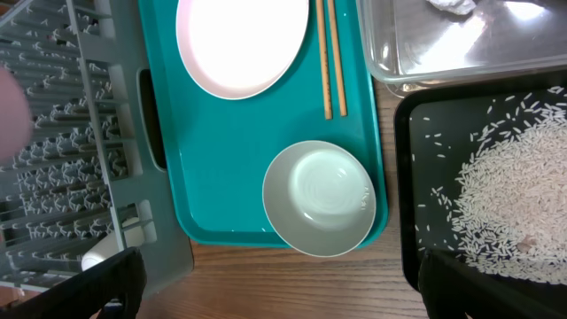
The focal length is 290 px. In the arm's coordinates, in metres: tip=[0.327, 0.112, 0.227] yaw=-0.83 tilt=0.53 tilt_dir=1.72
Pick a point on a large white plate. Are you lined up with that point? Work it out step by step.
Large white plate: pixel (239, 35)
Going straight down, the gripper lands at: (377, 164)
Offset right in the picture ~ -0.173 m
Offset up in the picture ~ 0.147 m
Picture right, in the arm's axes = (cos(yaw), sin(yaw)) = (cos(-0.83), sin(-0.83)) = (0.675, -0.738)
Picture up, in the arm's axes = (-sin(yaw), cos(yaw)) = (0.738, 0.675)
Move = offset right * picture right + offset up * picture up = -0.173 * (0.675, -0.738) + 0.147 * (0.738, 0.675) = (-0.008, 0.227) m
New position = tip + move = (0.327, 0.112) + (-0.008, 0.227) = (0.319, 0.339) m
Length of the move = sqrt((-0.008)**2 + 0.227**2) = 0.227 m
Lined up (within 0.02 m)? 0.227 >= 0.02, so no
